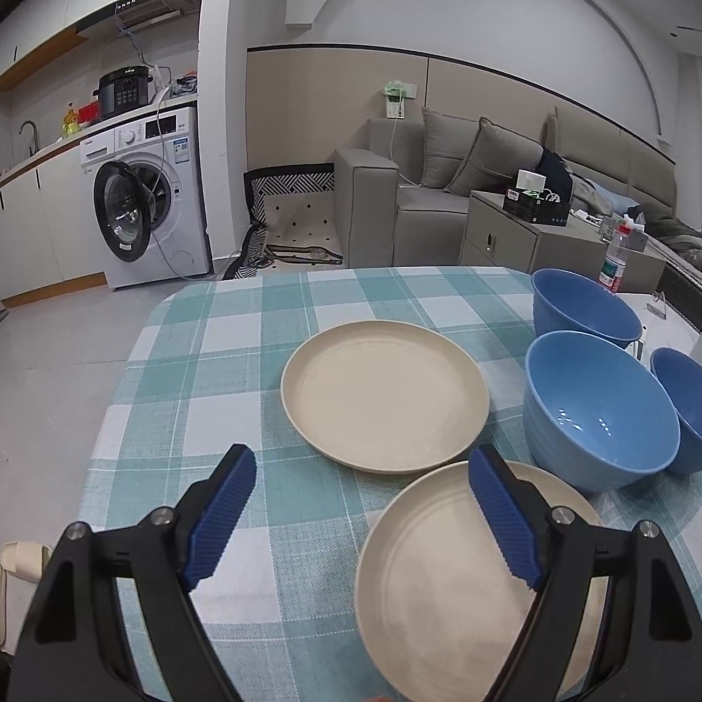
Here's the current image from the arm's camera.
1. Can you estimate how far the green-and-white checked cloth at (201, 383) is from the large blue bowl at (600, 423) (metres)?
0.428 m
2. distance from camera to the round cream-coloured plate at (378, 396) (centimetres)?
33.0 cm
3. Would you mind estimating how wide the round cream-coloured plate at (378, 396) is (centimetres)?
19.4 cm
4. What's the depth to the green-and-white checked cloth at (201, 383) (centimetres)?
32.9 cm
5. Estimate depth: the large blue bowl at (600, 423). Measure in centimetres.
27.6 cm
